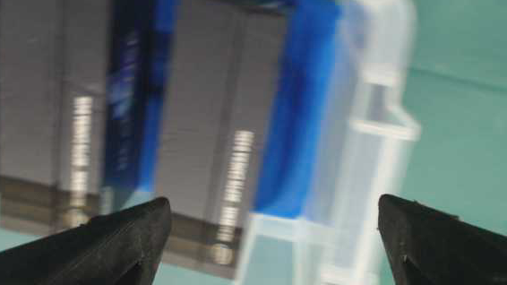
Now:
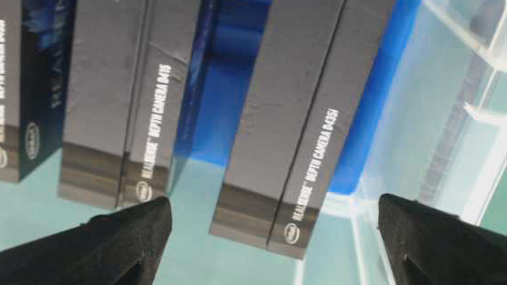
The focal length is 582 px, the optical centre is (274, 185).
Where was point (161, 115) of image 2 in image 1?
[88, 144]
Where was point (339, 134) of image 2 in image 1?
[256, 155]
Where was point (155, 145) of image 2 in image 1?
[84, 174]
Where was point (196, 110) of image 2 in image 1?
[136, 142]
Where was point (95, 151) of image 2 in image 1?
[26, 183]
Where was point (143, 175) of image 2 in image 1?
[73, 203]
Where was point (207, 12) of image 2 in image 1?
[128, 48]
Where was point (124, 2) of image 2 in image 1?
[41, 41]
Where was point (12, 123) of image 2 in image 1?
out of view
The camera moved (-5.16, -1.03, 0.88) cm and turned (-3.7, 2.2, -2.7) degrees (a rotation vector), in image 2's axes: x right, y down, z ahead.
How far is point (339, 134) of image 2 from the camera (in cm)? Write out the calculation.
Same point in image 1: (256, 155)
Lens distortion: small
Corrected for the turn = (256, 155) rotated by (3.7, -2.2, 2.7) degrees = (236, 116)
Disparity in x = 236 - 339 = -103 px
Pixels from centre = 236 - 274 = -38 px
Depth = (focal length * move right - pixels from centre * move ahead) / disparity = (582 * (-5.16) - (-38) * 0.88) / (-103) = (-3003.12 - (-33.44)) / (-103) = -2969.68 / (-103) = 28.8 cm
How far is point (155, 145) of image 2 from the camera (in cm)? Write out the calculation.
Same point in image 1: (84, 174)
Lens distortion: small
Corrected for the turn = (84, 174) rotated by (3.7, -2.2, 2.7) degrees = (60, 126)
Disparity in x = 60 - 155 = -95 px
Pixels from centre = 60 - 274 = -214 px
Depth = (focal length * move right - pixels from centre * move ahead) / disparity = (582 * (-5.16) - (-214) * 0.88) / (-95) = (-3003.12 - (-188.32)) / (-95) = -2814.8 / (-95) = 29.6 cm
